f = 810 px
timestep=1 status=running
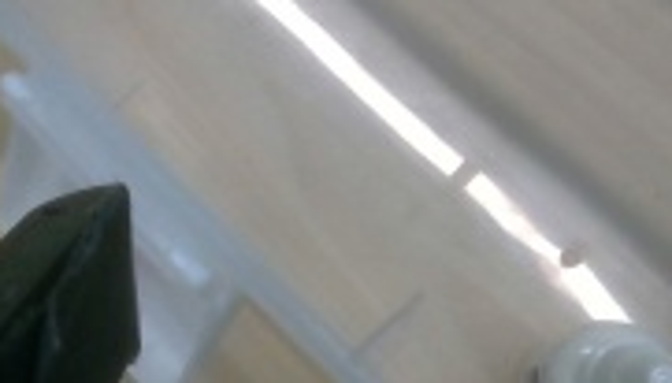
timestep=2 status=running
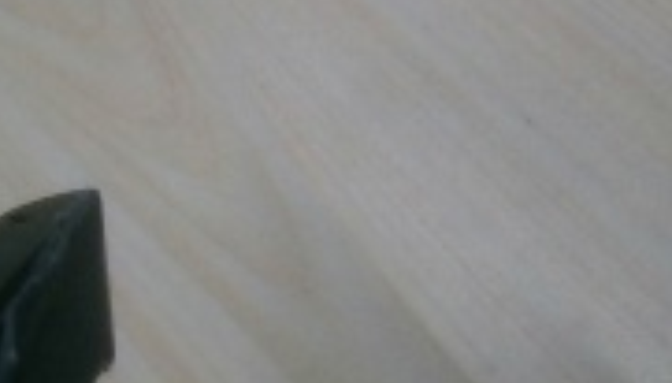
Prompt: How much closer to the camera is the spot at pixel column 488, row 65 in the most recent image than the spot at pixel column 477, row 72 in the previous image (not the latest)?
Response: 111 mm

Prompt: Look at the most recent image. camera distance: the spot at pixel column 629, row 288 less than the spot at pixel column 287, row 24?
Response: Yep

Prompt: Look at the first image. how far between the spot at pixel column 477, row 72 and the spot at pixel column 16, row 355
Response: Approximately 218 mm

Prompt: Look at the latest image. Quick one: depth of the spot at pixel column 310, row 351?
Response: Approximately 136 mm

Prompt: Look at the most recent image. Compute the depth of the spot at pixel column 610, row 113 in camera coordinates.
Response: Approximately 148 mm

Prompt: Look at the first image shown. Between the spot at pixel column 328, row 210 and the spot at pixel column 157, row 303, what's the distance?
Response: Approximately 89 mm

